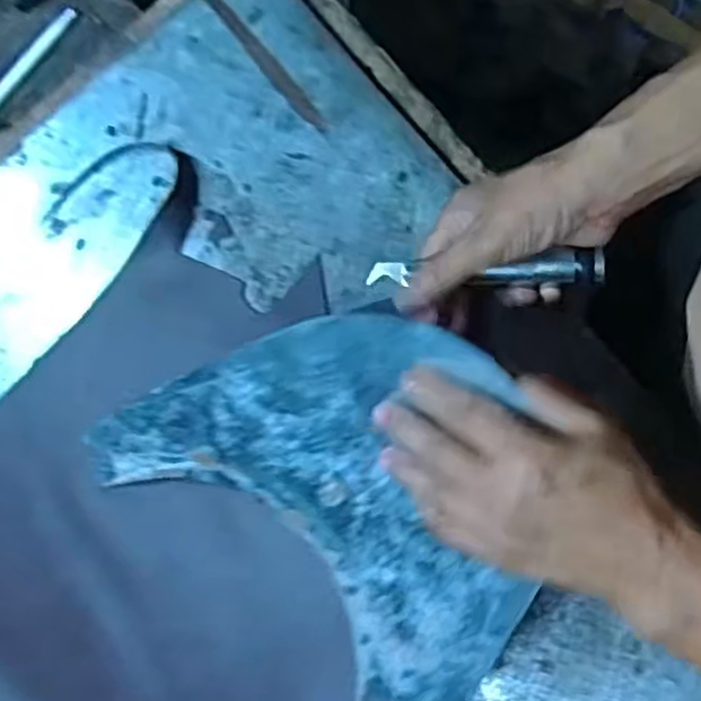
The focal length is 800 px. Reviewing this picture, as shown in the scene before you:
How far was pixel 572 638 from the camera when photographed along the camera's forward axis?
1.565 ft

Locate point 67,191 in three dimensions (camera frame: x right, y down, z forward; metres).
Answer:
(-0.189, -0.110, 0.621)

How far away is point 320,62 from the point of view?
0.58m

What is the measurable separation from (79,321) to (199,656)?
24.4cm

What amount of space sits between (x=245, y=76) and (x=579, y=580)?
0.42 m

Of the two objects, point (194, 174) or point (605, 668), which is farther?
point (194, 174)

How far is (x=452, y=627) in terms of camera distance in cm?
45.4

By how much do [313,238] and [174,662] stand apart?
0.29 metres

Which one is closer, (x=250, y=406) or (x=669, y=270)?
(x=250, y=406)

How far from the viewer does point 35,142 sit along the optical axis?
0.63 metres

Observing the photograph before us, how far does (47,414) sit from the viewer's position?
0.60 meters

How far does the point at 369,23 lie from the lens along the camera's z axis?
1.57 metres

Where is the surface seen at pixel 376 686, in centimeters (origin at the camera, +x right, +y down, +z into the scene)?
(1.9, 20.6, 48.7)

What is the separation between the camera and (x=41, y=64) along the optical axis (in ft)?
2.23

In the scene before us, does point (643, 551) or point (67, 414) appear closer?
point (643, 551)

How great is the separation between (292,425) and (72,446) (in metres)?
0.19

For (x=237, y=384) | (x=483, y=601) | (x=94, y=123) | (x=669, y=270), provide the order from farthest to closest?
(x=94, y=123) > (x=669, y=270) > (x=237, y=384) > (x=483, y=601)

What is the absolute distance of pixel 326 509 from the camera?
0.48 meters

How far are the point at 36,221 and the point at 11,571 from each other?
239mm

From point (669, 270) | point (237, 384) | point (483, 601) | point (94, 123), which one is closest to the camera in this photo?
point (483, 601)

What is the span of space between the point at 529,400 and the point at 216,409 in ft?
0.67

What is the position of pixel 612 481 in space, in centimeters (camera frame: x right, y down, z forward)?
(11.9, 5.9, 34.3)

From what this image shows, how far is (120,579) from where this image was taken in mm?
552
